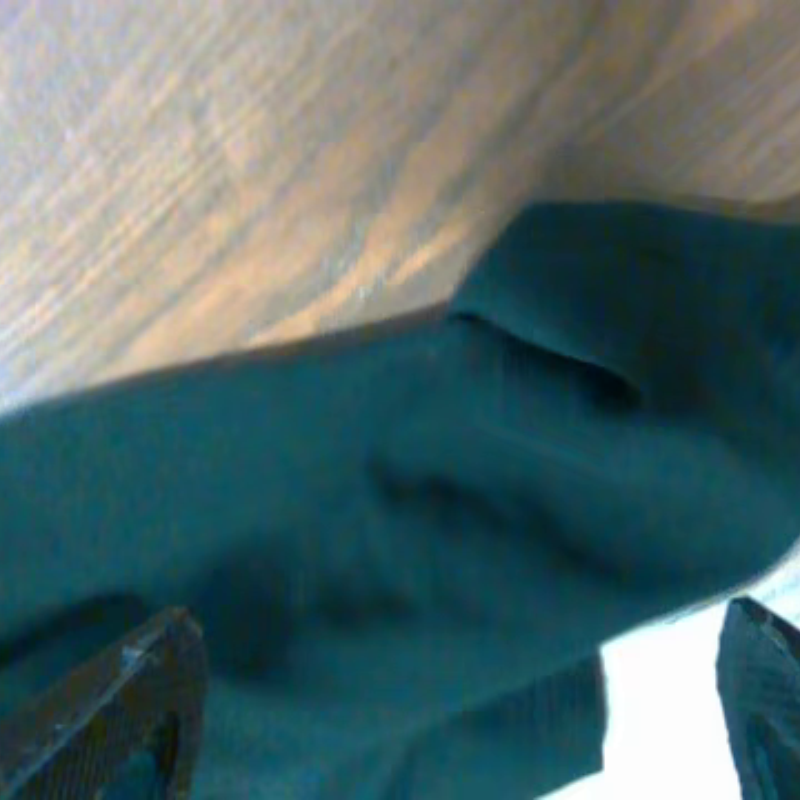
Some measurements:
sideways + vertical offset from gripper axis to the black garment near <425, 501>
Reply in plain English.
Aligning the claw with the black garment near <425, 501> in the gripper frame takes 11 mm left and 60 mm down.
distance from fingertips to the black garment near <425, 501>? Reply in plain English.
The black garment near <425, 501> is located 145 mm from the end effector's fingertips.
